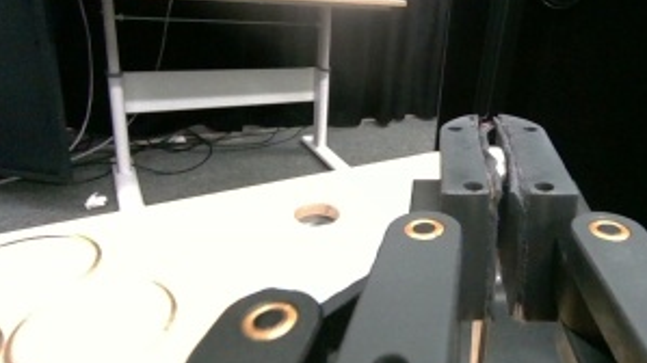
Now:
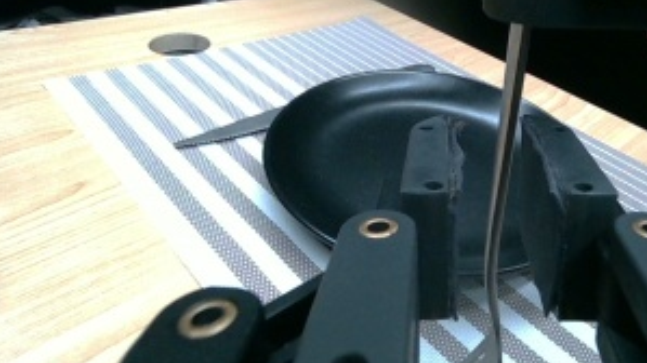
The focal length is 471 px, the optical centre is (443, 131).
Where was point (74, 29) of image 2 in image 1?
[240, 196]
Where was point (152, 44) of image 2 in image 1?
[296, 213]
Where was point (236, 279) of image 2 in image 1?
out of view
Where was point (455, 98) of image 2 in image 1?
hidden
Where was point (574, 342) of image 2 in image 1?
out of view
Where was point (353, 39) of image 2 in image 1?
hidden
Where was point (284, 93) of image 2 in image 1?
hidden
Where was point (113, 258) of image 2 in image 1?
out of view
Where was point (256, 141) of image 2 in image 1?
hidden
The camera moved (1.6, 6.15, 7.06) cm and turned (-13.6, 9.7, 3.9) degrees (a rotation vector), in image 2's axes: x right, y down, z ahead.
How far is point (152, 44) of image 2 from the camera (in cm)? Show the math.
In image 1: (296, 213)
Lens distortion: small
Without the rotation = (296, 213) rotated by (13.6, -9.7, -3.9) degrees = (208, 115)
Parallax in y = 115 - 44 = 71 px
Pixels from centre = 115 - 131 = -16 px
Depth = (focal length * move down - pixels from centre * move ahead) / parallax = (471 * 6.15 - (-16) * 7.06) / 71 = (2896.65 - (-112.96)) / 71 = 3009.61 / 71 = 42.4 cm
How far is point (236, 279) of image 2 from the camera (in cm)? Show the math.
In image 1: out of view, so can't triangulate
Depth by eye ≈ 23.0 cm
